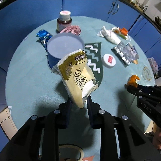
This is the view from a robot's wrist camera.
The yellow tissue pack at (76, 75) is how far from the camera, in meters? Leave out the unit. 0.103
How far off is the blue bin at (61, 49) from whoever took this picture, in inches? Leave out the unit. 4.9
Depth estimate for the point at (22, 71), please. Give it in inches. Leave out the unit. 5.7
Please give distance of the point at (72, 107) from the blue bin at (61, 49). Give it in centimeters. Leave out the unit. 11.2
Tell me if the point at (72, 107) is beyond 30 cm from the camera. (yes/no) No
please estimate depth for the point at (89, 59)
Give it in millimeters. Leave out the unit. 185
